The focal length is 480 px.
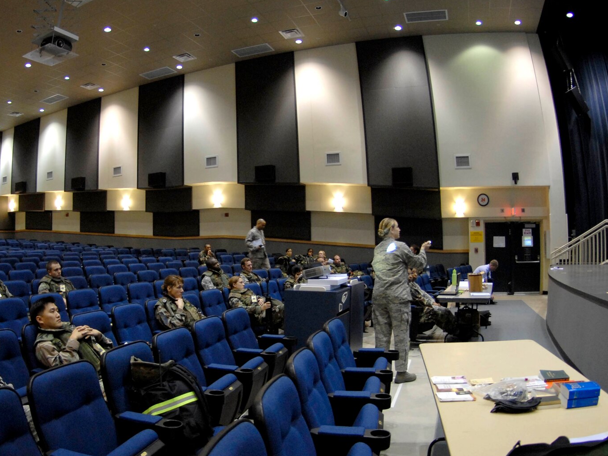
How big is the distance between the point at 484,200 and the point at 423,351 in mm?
10019

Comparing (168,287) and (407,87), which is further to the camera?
(407,87)

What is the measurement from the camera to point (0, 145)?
2255 cm

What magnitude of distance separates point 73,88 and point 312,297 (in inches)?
596

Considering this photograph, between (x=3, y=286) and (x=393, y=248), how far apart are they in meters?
4.31

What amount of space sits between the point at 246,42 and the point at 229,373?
37.2ft

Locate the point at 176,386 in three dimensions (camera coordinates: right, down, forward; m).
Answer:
(-0.70, 0.87, 2.57)

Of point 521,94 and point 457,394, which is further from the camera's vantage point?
point 521,94

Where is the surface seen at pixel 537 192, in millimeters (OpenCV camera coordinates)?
(5692, -850, 11770)

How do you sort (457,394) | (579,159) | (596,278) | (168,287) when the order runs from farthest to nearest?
1. (579,159)
2. (596,278)
3. (168,287)
4. (457,394)

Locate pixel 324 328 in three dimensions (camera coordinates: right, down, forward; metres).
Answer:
(0.13, 0.66, 3.09)

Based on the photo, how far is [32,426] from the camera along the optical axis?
257 cm

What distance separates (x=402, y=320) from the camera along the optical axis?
14.8ft

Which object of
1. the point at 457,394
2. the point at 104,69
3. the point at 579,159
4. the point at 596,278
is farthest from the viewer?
the point at 104,69

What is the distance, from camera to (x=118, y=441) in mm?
2360

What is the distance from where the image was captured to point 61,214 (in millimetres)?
20052

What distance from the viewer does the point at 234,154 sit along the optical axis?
45.8 ft

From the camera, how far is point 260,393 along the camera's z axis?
1726 millimetres

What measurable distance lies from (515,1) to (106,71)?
1133cm

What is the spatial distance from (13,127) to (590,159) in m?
22.6

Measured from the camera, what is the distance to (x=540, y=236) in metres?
11.7

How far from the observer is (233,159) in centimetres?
1399

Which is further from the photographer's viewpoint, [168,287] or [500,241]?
[500,241]
